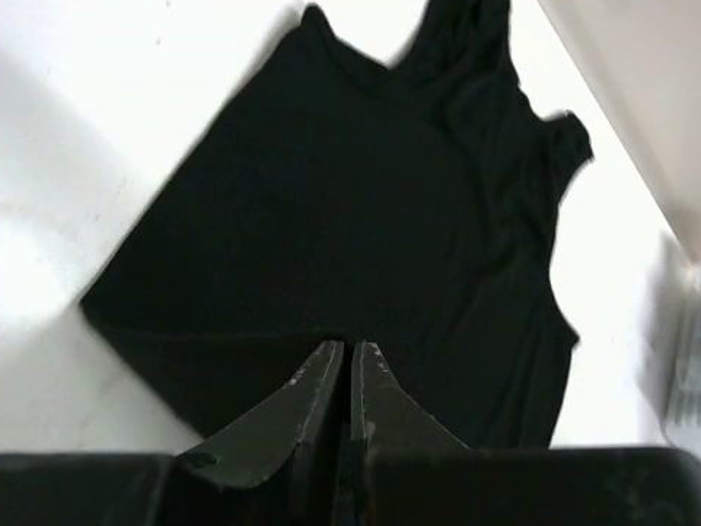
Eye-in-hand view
**Next: the point at (343, 271) or the point at (145, 28), which is closer to the camera?
[1] the point at (145, 28) [2] the point at (343, 271)**
1

**Tell me whether the point at (343, 75) is closer to the camera than the point at (484, 85).
[1] No [2] Yes**
2

**Could you estimate how far the point at (136, 263) is from the camera?
[1] 6.2 cm [2] 29.8 cm [3] 10.5 cm [4] 17.7 cm**
2

**What distance is the point at (416, 255) from the camera at?
[1] 180.4 cm [2] 21.3 cm [3] 43.4 cm [4] 88.5 cm**
3

